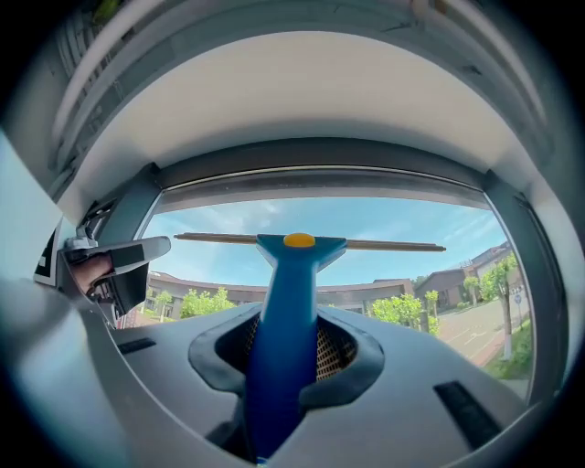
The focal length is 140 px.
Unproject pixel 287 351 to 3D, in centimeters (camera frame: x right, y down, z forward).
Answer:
(0.0, 6.0, 6.0)

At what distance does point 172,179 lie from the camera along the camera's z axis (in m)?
0.434

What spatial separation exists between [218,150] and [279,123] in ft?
0.732

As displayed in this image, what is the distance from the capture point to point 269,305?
8.0 cm

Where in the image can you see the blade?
(393, 245)

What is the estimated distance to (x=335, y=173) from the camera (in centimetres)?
41.8

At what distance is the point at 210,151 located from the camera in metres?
0.396

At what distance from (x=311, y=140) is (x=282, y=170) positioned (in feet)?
0.432

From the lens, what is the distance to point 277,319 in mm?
73

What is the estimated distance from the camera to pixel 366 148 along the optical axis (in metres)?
0.366

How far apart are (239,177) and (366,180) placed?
44.5cm

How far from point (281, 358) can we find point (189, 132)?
57.8 cm

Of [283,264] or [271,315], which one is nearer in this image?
[271,315]

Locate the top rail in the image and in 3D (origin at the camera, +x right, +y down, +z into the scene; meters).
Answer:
[321,174], at (0.110, -0.209, 0.424)

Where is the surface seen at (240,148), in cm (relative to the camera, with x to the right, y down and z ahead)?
(-15.5, -29.3, 39.4)

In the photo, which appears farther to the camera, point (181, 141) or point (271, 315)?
point (181, 141)

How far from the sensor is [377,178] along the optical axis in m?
0.419

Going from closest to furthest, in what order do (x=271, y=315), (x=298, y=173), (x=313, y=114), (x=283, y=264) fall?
(x=271, y=315) < (x=283, y=264) < (x=313, y=114) < (x=298, y=173)

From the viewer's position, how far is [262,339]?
6.6cm
